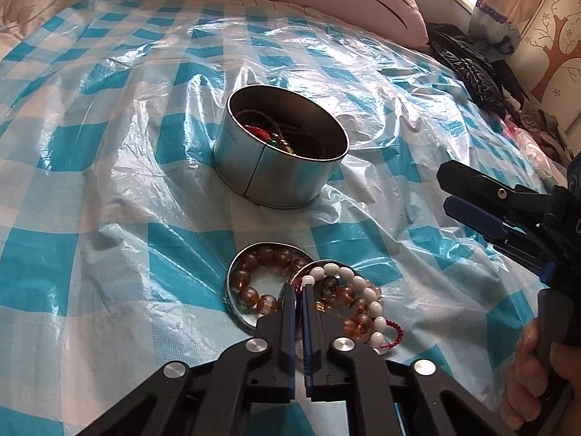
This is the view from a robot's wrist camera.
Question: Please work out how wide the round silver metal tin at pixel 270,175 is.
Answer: Approximately 8.6 cm.

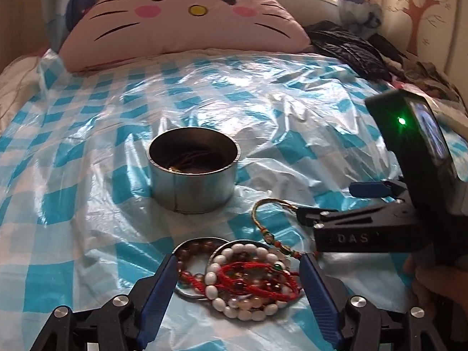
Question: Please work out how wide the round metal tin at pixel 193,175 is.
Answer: Approximately 8.3 cm.

